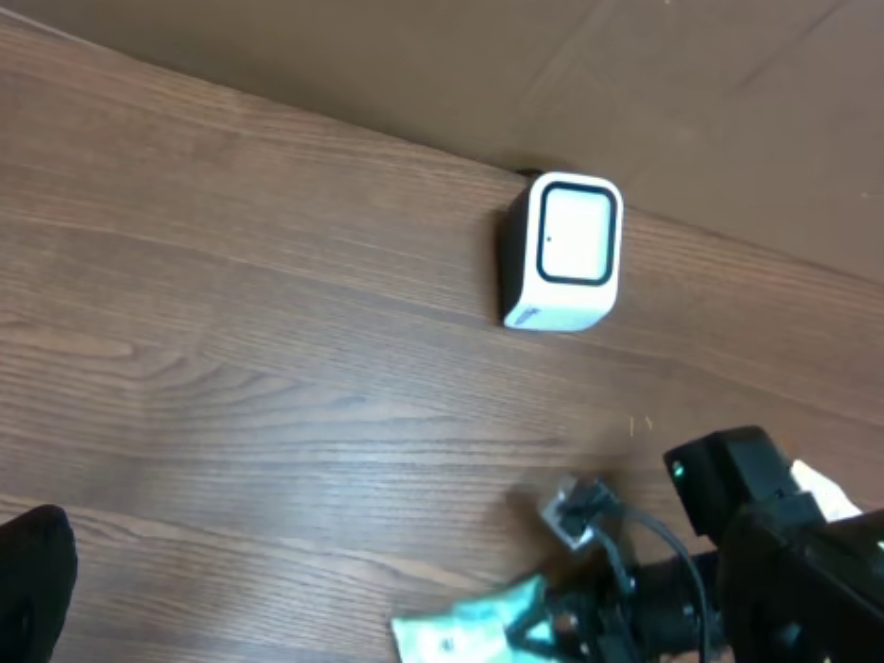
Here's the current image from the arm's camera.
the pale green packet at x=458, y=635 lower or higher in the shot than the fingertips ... lower
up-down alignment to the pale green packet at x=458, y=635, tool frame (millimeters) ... down: 351
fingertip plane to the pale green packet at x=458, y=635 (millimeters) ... 248
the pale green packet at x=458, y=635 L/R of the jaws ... right
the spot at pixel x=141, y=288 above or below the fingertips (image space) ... above
